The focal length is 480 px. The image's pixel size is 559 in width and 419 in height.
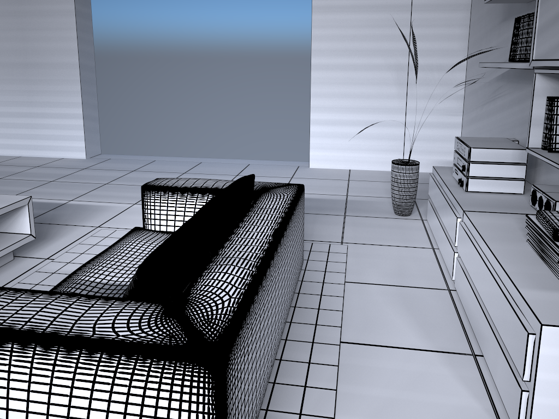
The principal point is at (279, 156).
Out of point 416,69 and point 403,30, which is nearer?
point 416,69

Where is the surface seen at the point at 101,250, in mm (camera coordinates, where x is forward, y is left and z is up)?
(3147, 1166, -616)

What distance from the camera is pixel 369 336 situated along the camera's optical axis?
2.17 meters

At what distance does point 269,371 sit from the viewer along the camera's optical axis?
1738 mm

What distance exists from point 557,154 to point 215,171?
12.4 feet

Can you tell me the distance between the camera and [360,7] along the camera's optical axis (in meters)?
5.21

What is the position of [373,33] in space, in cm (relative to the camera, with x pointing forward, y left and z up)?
(524, -102, 134)

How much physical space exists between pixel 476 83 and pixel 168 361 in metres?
4.32

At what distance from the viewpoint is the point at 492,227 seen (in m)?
2.28

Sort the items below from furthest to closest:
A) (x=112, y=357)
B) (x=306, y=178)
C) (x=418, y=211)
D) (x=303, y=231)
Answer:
(x=306, y=178) → (x=418, y=211) → (x=303, y=231) → (x=112, y=357)

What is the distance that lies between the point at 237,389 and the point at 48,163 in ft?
17.4

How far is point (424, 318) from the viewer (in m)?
2.33

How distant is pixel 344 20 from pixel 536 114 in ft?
10.6

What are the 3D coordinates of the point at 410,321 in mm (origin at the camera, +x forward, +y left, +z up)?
(2304, -629, -791)

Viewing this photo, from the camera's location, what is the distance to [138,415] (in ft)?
3.87

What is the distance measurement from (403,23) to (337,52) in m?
0.76

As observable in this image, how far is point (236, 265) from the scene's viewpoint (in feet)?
5.20

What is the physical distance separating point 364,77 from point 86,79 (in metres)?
3.44

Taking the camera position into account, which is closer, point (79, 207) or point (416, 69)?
point (416, 69)

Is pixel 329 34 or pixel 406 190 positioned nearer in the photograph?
pixel 406 190

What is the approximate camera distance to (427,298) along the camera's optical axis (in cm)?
252

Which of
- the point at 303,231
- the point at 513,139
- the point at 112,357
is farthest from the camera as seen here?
the point at 513,139

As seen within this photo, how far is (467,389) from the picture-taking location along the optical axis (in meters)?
1.82
